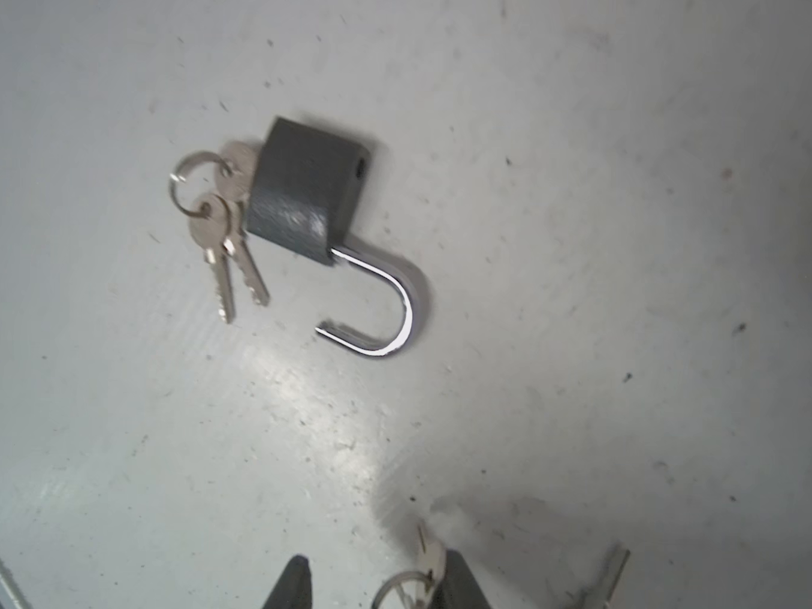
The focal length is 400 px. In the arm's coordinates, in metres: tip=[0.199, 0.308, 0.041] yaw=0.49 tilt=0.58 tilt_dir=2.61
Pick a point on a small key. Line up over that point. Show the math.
Small key: at (208, 226)
Spot straight below the gripper: (385, 540)
Error right in the picture ≈ -0.058 m
Error up in the picture ≈ 0.092 m
Picture right, in the arm's axes = (cos(yaw), sin(yaw)) = (cos(0.49), sin(0.49)) = (0.882, 0.471)
Picture up, in the arm's axes = (-sin(yaw), cos(yaw)) = (-0.471, 0.882)
Move = error right * picture right + error up * picture up = -0.058 * (0.882, 0.471) + 0.092 * (-0.471, 0.882) = (-0.094, 0.054) m
Target = tip + move = (0.199, 0.308) + (-0.094, 0.054) = (0.105, 0.362) m
Length of the move = sqrt((-0.094)^2 + 0.054^2) = 0.108 m
Lined up before moving (within 0.02 m)? 0.108 >= 0.02, so no
